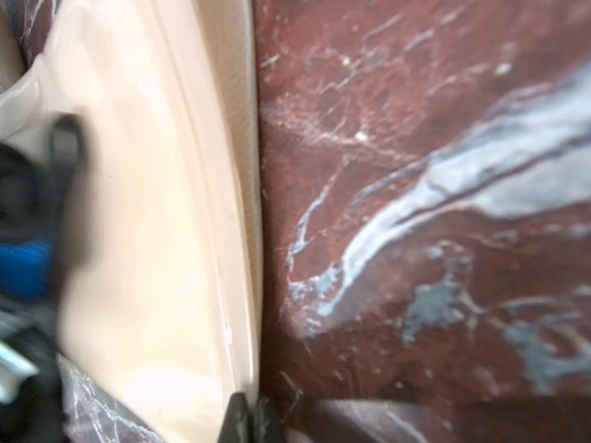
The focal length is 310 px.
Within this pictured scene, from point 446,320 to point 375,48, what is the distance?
5.5 centimetres

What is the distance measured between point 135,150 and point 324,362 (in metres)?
0.090

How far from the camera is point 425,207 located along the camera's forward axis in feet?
0.225

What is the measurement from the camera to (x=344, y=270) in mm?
80

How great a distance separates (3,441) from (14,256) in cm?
7.8

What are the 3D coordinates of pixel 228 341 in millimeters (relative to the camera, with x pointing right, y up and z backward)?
(-22, -37, -100)

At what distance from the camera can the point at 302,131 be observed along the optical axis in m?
0.083

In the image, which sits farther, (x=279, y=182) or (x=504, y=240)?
(x=279, y=182)

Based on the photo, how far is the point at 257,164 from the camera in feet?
0.296

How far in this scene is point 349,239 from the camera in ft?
0.258

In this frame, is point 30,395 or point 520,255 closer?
point 520,255

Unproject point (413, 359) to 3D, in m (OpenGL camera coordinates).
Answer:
(0.025, -0.029, -0.074)

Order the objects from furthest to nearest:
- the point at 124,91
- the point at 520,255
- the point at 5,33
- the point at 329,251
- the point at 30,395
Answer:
the point at 5,33, the point at 30,395, the point at 124,91, the point at 329,251, the point at 520,255

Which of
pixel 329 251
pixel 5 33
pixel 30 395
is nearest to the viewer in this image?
pixel 329 251

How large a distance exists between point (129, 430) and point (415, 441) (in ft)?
0.597

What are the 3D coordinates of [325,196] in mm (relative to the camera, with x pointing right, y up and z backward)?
(7, 6, -81)

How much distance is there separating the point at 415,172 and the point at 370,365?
0.144 ft

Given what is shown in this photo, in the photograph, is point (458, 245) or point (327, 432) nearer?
point (458, 245)

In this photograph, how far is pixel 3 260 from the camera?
0.121 meters

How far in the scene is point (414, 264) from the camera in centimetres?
7.1

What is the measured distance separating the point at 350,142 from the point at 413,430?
0.063 meters

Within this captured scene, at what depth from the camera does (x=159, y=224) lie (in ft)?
0.348

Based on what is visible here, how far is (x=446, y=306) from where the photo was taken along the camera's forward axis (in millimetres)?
68
